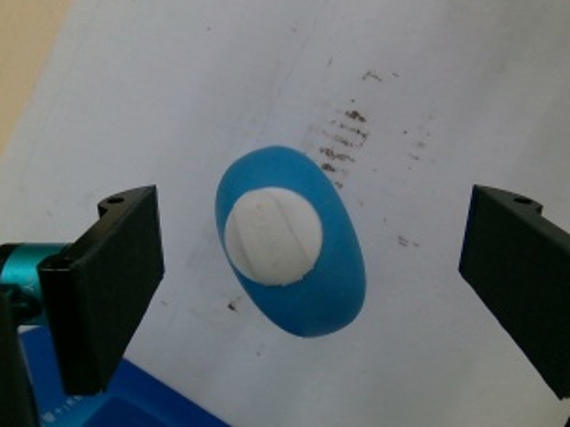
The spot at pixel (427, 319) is 0.0 cm above the tabletop.
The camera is 32.5 cm above the tabletop.
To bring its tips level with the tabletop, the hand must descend 21.1 cm.
